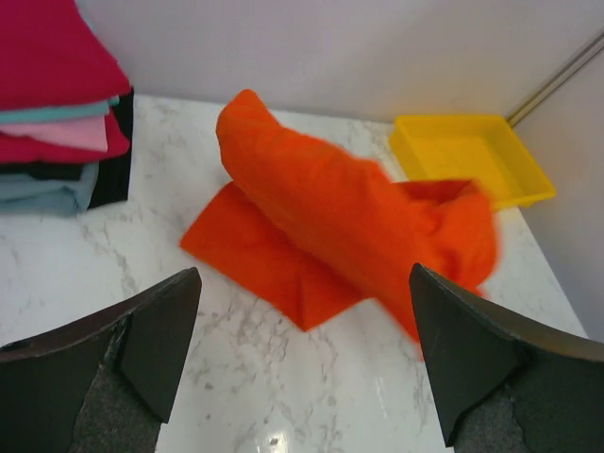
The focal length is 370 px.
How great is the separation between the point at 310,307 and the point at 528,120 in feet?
2.543

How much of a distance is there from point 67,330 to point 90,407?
0.020 m

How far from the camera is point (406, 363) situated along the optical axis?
56.6cm

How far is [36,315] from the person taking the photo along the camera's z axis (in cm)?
42.2

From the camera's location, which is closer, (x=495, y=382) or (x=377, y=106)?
(x=495, y=382)

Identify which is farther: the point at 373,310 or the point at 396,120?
the point at 396,120

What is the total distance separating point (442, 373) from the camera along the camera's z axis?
11.4 cm

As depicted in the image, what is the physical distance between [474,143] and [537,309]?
1.414ft

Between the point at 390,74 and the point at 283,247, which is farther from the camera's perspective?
the point at 390,74

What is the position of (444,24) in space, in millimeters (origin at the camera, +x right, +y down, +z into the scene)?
(243, -363, 652)

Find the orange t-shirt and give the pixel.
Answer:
[330,217]

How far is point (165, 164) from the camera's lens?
0.581 meters

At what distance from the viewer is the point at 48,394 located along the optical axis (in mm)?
62

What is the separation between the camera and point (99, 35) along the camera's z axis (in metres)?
0.533

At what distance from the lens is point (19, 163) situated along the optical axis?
1.410 feet

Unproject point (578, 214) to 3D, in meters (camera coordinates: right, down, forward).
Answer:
(0.607, -0.030, 0.817)

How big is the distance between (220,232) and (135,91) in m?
0.311

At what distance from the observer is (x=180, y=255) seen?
519 mm
